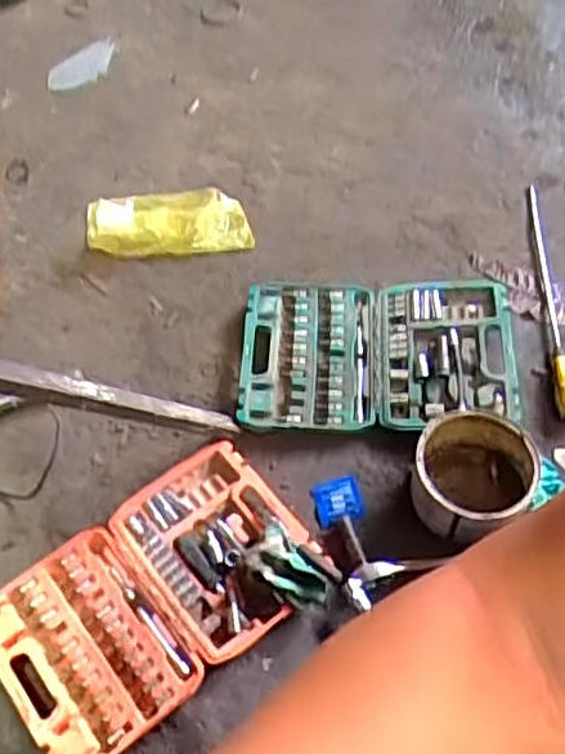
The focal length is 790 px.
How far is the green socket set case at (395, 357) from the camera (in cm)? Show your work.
Endpoints: (239, 362), (517, 357)
Real span: about 41.0 cm
Span in the image = sqrt((517 - 239)^2 + (362 - 357)^2) = 278 px
Depth = focal length * real span / span in the image = 790 * 41.0 / 278 = 116.5 cm
